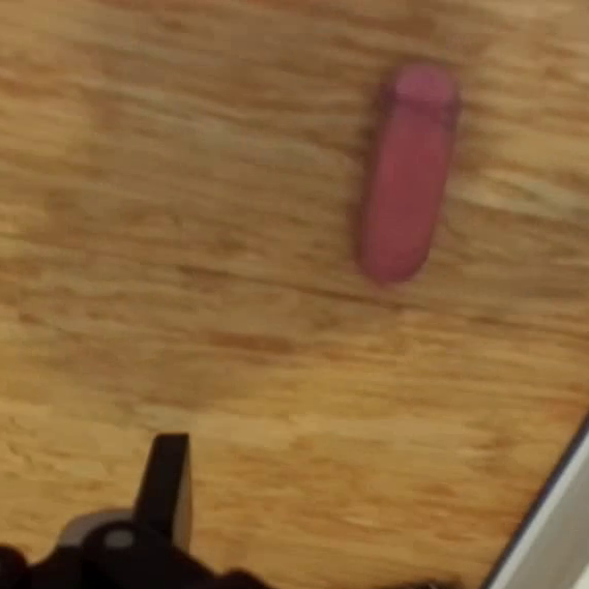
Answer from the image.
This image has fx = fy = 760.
To fit around the stubby pinkish-red stick, the fingers should spread 2.1cm.
Tip to tip, the stubby pinkish-red stick measures about 5.9cm.
